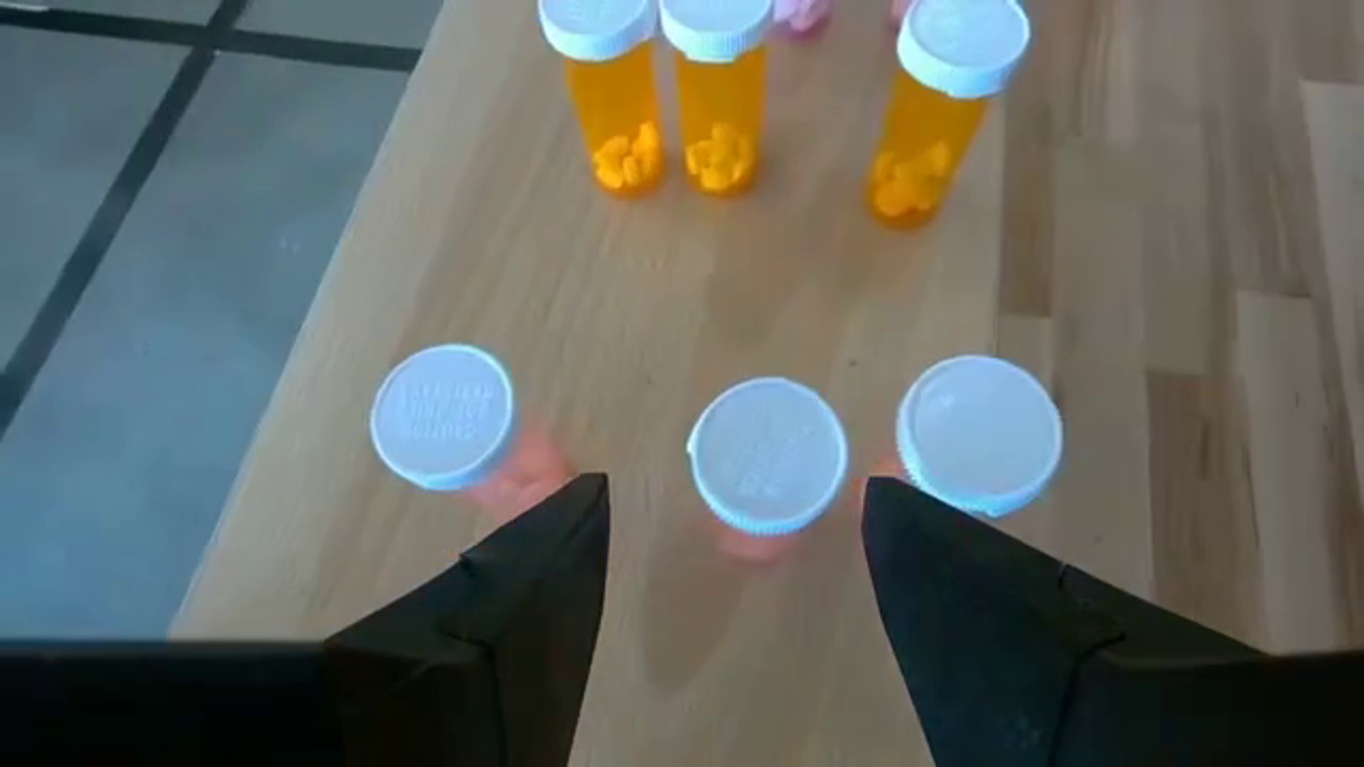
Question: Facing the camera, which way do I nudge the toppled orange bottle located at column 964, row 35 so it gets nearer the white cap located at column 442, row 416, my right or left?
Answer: right

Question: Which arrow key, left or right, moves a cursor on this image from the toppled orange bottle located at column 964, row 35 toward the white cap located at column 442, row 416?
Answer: left

